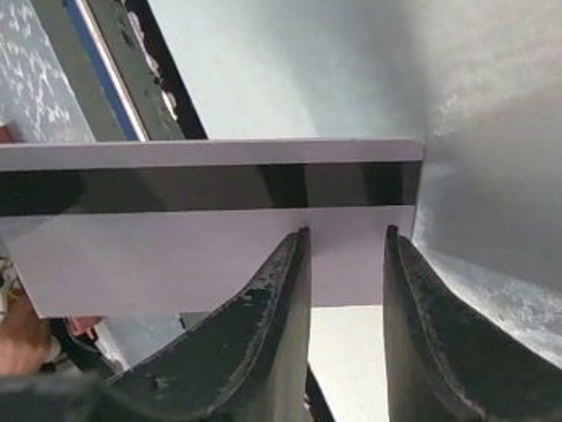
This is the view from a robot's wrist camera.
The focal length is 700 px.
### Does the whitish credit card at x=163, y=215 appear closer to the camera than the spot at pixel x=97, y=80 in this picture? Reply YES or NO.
YES

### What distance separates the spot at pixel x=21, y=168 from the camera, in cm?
13.6cm

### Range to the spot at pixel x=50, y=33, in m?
0.335m

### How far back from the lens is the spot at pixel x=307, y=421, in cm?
27.6cm

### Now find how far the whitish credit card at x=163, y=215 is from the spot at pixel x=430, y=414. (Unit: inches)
3.4in

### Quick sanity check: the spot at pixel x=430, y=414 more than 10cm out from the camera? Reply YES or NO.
NO

